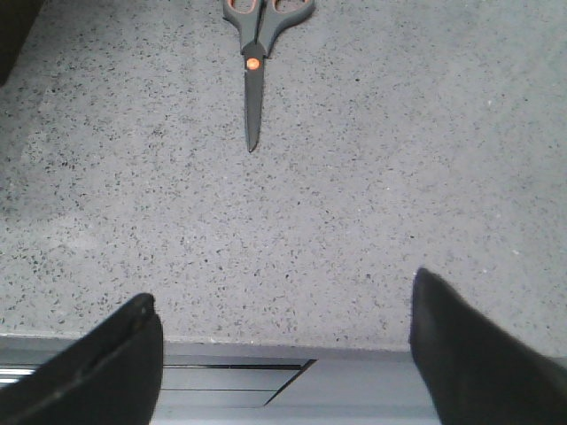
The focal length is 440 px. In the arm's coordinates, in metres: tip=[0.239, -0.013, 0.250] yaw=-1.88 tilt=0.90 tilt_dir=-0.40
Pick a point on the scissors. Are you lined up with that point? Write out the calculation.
Scissors: at (260, 24)
Spot straight below the gripper: (264, 396)
Gap right in the picture ≈ -0.005 m
Gap up in the picture ≈ 0.294 m
Picture right, in the arm's axes = (cos(yaw), sin(yaw)) = (cos(-1.88), sin(-1.88)) = (-0.304, -0.953)
Picture up, in the arm's axes = (-sin(yaw), cos(yaw)) = (0.953, -0.304)
Move = gap right × picture right + gap up × picture up = -0.005 × (-0.304, -0.953) + 0.294 × (0.953, -0.304) = (0.282, -0.085) m
Target = tip + move = (0.239, -0.013) + (0.282, -0.085) = (0.521, -0.098) m
Length of the move = √(0.282² + (-0.085)²) = 0.295 m
Lined up (within 0.02 m)? 0.295 ≥ 0.02, so no
